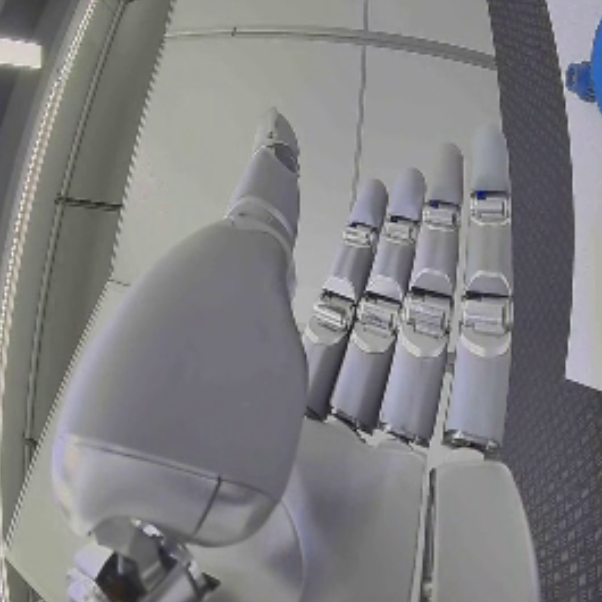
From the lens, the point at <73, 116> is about 5.5 feet away.
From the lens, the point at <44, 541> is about 2.0 feet away.
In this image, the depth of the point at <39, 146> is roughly 4.9 feet.
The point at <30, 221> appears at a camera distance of 5.1 feet.
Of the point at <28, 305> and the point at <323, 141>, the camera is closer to the point at <323, 141>.
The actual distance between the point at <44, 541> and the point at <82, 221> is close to 5.6 feet.
